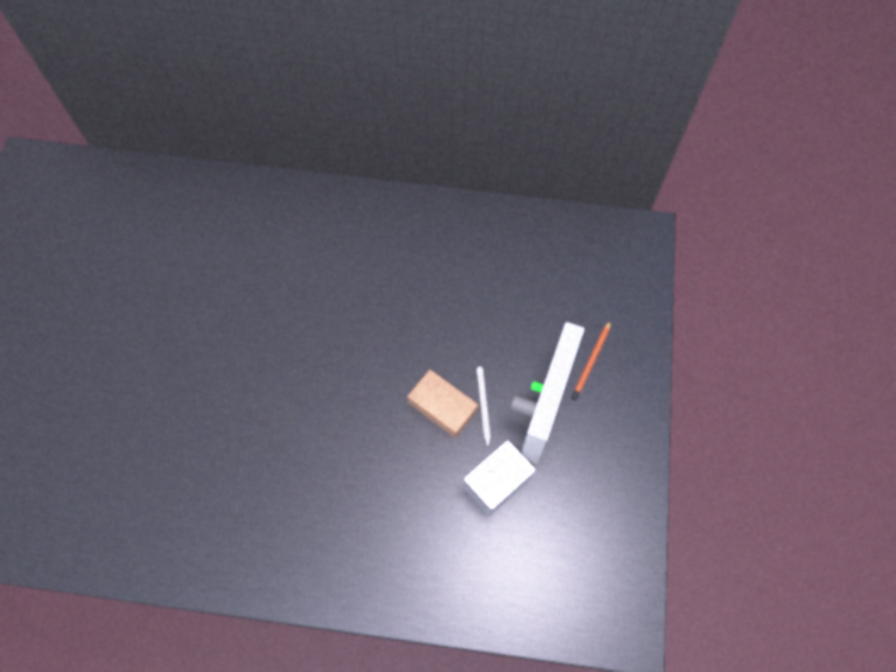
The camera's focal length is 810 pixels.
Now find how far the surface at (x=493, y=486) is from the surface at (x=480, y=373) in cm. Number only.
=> 18.1
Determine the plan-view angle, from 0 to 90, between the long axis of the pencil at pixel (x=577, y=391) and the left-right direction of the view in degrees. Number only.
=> 63
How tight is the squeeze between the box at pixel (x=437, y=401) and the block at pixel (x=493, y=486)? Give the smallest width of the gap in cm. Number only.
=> 5.9
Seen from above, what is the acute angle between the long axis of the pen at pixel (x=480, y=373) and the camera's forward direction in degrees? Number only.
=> 5
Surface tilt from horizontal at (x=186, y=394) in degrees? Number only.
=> 0
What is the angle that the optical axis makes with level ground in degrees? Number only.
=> 66
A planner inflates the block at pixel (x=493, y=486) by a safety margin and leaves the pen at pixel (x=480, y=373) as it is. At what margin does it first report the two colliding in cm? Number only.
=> 2.0
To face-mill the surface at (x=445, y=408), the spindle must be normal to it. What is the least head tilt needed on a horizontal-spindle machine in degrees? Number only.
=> 90
